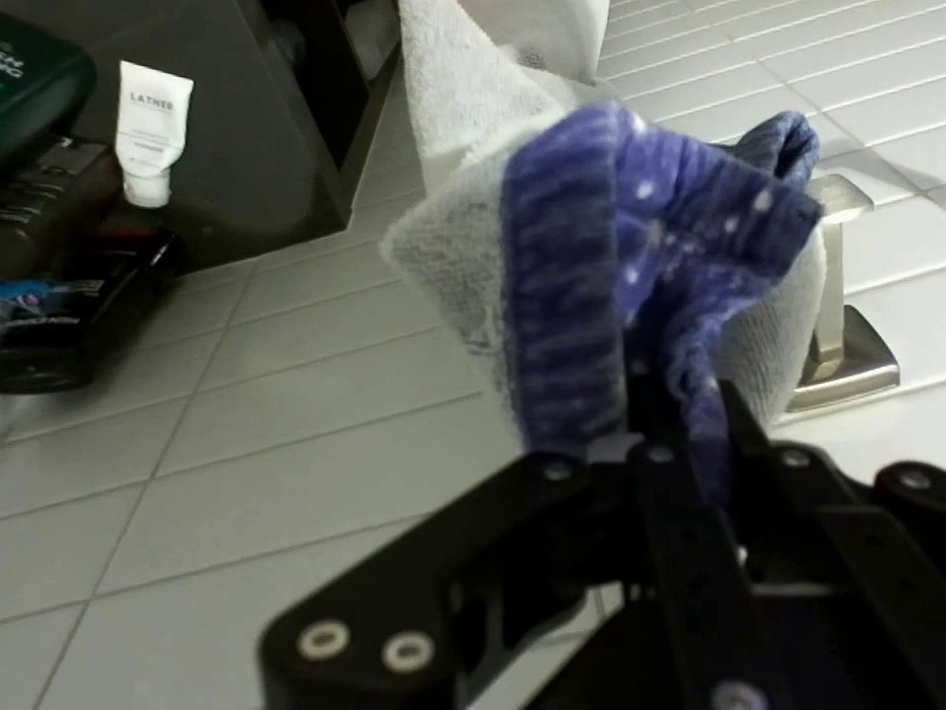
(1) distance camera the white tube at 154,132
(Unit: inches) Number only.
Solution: 20.6
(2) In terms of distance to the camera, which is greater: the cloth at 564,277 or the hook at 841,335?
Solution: hook
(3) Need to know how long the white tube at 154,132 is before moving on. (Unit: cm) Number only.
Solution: 9.9
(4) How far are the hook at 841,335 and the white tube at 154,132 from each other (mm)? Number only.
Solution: 491
